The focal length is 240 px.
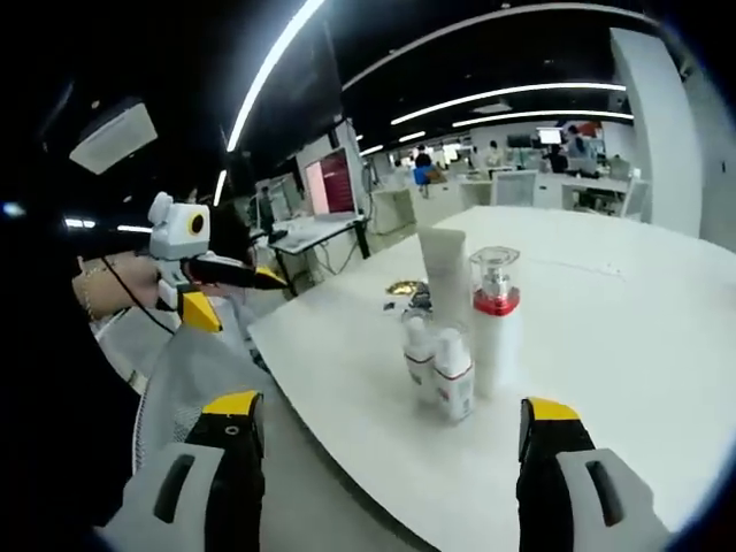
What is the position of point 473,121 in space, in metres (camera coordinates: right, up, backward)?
(2.136, 3.963, -4.497)

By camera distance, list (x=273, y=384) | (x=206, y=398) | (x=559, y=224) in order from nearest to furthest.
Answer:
1. (x=206, y=398)
2. (x=273, y=384)
3. (x=559, y=224)

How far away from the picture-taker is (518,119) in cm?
398.9

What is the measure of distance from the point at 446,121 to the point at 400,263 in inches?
224.67

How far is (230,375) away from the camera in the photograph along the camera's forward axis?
278 mm

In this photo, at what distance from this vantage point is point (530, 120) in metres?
3.81

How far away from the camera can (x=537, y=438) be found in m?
0.06

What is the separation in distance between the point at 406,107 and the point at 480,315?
18.620ft

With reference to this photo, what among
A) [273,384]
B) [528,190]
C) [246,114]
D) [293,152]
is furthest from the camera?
[246,114]

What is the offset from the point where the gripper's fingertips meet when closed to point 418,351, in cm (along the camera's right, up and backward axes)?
(2.0, -0.2, -8.6)

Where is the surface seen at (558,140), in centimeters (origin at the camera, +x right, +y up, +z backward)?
(352.5, 296.3, -325.7)

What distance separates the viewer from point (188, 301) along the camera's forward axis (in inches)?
6.25

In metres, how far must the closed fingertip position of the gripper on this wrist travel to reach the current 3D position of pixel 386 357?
0.23

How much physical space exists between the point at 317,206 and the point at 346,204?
22.3 centimetres

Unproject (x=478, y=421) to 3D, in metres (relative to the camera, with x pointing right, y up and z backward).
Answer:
(0.102, -0.143, -0.217)

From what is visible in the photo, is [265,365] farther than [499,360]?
Yes

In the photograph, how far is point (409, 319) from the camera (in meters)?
0.21

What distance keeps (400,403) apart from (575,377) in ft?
0.73

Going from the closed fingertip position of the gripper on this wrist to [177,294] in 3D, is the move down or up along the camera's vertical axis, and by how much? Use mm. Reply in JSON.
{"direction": "up", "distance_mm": 49}

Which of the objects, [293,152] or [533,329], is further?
[293,152]

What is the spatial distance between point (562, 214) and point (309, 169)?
1.07 m

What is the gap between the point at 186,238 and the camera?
0.674 ft

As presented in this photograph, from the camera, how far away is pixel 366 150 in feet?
16.09

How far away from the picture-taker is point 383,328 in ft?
1.38

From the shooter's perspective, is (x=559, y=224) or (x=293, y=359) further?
(x=559, y=224)

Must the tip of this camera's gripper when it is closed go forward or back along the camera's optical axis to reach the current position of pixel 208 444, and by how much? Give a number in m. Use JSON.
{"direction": "back", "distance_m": 0.072}

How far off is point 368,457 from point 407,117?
5.96 metres
